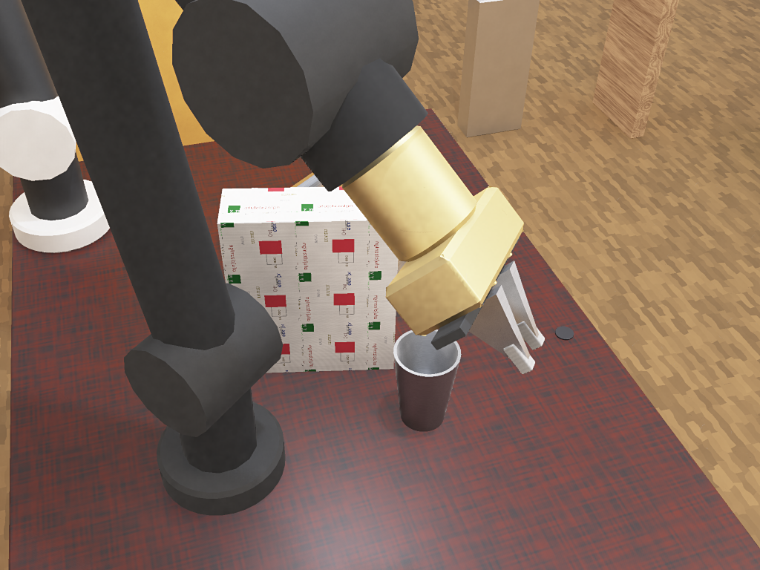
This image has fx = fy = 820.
farther one between the coin at 564,332 and the spot at 367,24: the coin at 564,332
3D dist the box at 312,274 to the spot at 565,85: 2431 mm
viewer distance to the cup at 424,389: 796 mm
farther one between the box at 312,274 and the spot at 64,241: the spot at 64,241
farther from camera (the spot at 269,426 vs the spot at 396,327): the spot at 396,327
